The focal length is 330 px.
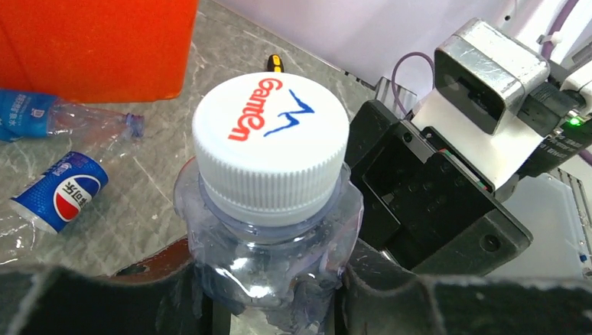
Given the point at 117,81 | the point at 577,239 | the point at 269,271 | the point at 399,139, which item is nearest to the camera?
the point at 269,271

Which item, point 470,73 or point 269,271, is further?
point 470,73

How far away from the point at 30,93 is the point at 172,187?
203 mm

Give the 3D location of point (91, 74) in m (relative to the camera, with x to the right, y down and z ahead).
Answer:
(-0.267, -0.121, 0.427)

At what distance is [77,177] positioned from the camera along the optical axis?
0.346 metres

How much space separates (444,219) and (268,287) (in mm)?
126

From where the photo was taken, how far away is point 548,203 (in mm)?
733

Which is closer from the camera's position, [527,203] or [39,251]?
[39,251]

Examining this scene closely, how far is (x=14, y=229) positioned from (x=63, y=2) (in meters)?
0.234

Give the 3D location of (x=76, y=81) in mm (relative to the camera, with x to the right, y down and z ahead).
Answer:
(-287, -113, 429)

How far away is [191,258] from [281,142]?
0.132ft

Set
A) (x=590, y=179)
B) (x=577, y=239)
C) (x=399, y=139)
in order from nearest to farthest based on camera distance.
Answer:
(x=399, y=139) < (x=577, y=239) < (x=590, y=179)

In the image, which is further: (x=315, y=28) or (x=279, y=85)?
(x=315, y=28)

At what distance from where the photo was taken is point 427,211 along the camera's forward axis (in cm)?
18.2

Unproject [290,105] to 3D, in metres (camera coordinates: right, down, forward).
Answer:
(-0.001, -0.016, 0.086)

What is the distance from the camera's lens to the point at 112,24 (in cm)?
37.8

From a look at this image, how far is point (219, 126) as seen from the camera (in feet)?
0.257

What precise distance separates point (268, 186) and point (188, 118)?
1.556ft

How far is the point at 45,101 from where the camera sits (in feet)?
1.319

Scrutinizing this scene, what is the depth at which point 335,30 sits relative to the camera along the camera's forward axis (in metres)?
0.730

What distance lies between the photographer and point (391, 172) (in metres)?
0.197

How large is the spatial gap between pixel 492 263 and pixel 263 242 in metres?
0.118

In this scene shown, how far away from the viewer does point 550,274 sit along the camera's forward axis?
0.605 metres
